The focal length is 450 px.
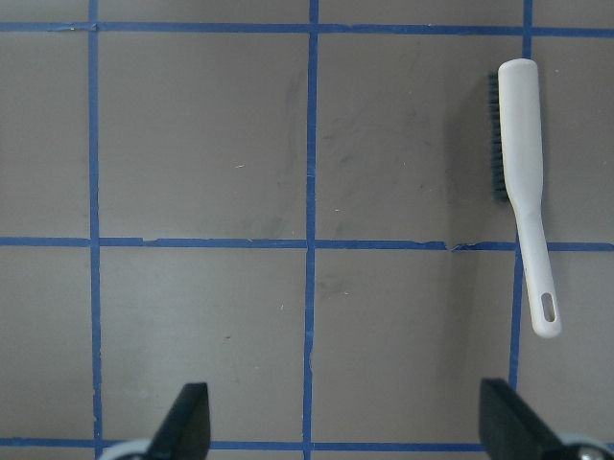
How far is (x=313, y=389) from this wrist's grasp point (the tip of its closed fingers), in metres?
0.377

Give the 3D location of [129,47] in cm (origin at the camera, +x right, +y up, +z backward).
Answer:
(-19.6, 20.3, -48.8)

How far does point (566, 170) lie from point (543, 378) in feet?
0.789

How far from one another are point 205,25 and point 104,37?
11.3cm

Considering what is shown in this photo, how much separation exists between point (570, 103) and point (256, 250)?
386 mm

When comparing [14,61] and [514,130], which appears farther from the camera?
[14,61]

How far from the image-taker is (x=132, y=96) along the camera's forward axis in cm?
49.2

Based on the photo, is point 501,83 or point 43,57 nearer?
point 501,83

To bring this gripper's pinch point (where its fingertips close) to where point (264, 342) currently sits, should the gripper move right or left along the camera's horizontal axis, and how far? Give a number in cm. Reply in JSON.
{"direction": "left", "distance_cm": 6.3}

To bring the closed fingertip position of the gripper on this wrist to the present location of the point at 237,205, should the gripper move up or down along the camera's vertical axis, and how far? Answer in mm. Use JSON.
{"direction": "up", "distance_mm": 87}

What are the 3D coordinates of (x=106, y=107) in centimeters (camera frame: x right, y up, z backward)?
(-22.4, 13.8, -49.3)

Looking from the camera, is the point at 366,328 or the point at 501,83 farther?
the point at 366,328

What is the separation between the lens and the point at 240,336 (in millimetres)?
512

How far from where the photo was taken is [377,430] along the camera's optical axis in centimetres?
51.9

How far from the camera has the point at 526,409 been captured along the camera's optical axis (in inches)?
4.85

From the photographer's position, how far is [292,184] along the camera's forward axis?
499mm

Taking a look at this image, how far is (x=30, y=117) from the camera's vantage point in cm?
49.4

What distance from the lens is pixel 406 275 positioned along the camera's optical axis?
50.6 cm

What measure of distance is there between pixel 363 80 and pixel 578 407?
17.82 inches

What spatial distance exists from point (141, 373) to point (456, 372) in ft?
1.194

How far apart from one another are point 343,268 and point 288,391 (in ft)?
0.516

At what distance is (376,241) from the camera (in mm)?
504

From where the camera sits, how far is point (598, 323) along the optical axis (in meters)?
0.510

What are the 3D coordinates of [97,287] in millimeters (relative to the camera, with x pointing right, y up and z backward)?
(-241, -63, -508)

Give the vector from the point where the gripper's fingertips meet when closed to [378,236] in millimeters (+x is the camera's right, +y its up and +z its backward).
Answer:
(67, 53, -343)
